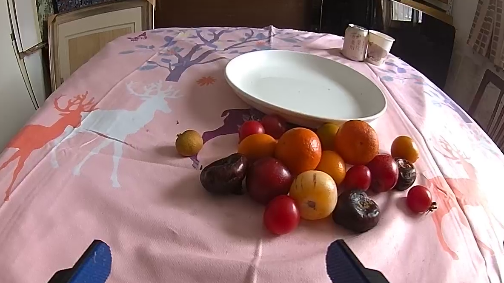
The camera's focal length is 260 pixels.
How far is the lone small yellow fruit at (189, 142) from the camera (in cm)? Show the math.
Real size ≈ 3.0 cm
Endpoints: (176, 149), (201, 137)
Size in the image = √((201 - 176)² + (149 - 137)²) = 28 px
Depth = focal length × real size / size in the image = 260 × 3.0 / 28 = 27.9 cm
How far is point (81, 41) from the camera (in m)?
1.180
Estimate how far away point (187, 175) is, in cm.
26.3
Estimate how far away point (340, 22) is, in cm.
108.6
